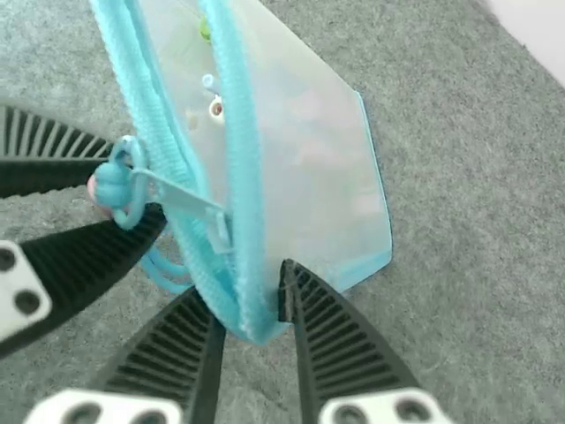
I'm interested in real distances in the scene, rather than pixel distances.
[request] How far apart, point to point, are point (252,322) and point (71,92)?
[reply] About 234mm.
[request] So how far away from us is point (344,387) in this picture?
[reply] About 83mm.
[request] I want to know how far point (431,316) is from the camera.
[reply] About 280mm.
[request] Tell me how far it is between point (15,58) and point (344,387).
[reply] About 303mm.
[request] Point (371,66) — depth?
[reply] About 319mm.
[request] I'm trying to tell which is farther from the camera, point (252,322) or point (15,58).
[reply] Point (15,58).
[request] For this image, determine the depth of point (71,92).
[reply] About 272mm.
